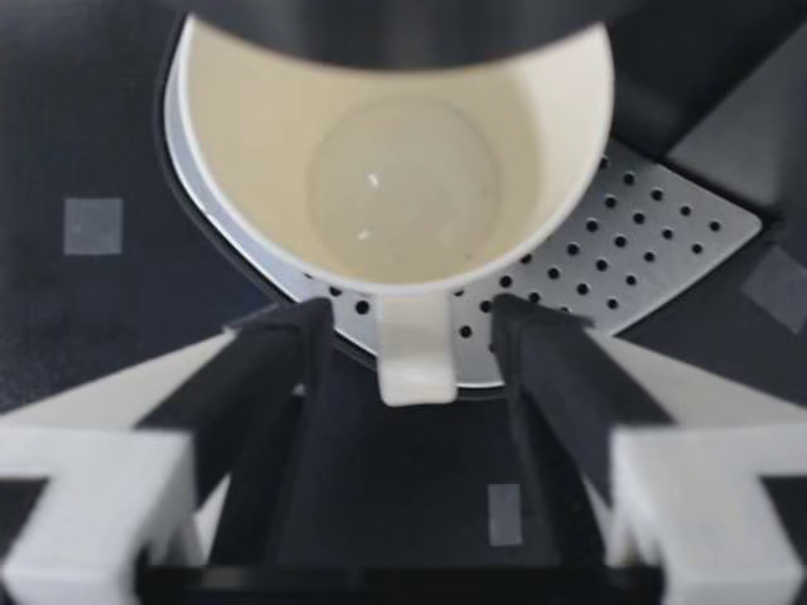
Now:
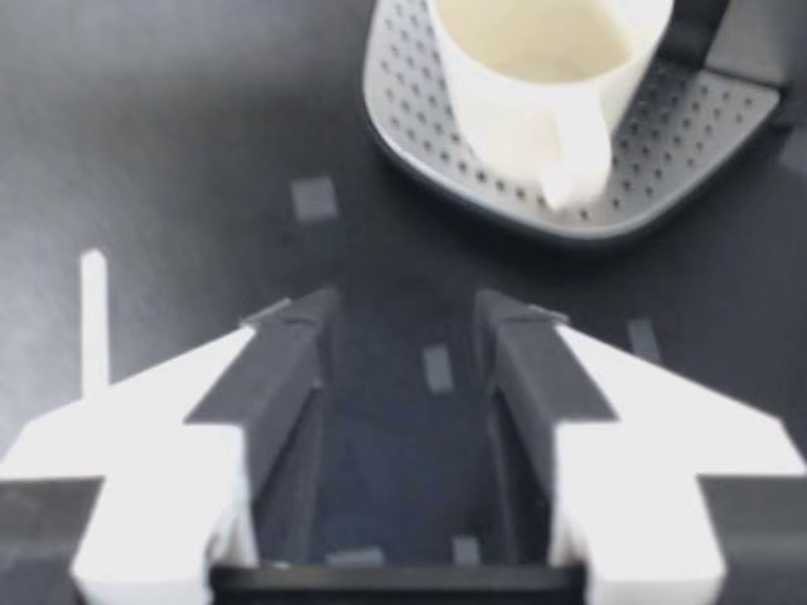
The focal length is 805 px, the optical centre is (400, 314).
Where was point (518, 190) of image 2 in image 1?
[361, 303]
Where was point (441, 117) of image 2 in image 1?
hidden
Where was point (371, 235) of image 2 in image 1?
[165, 296]
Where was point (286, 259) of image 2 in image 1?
[42, 311]
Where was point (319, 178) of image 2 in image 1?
[106, 198]
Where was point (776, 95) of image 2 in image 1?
[756, 223]
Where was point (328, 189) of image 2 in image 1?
[115, 214]
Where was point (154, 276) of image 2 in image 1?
out of view
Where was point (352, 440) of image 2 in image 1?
hidden
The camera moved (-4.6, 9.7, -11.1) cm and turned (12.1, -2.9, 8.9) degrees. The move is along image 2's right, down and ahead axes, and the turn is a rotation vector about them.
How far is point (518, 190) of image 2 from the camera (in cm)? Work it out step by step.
In image 1: (361, 303)
Lens distortion: small
With the camera's turn undone = (361, 303) rotated by (-12.1, 2.9, -8.9) degrees = (414, 478)
Parallax in y = 478 - 190 = 288 px
Pixels from centre = 478 - 314 = 164 px
Depth = (focal length * move down - pixels from centre * move ahead) / parallax = (805 * 9.7 - 164 * (-11.1)) / 288 = (7808.5 - (-1820.4)) / 288 = 9628.9 / 288 = 33.4 cm
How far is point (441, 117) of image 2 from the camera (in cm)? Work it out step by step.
In image 1: hidden, so can't triangulate
Depth ~ 34.7 cm
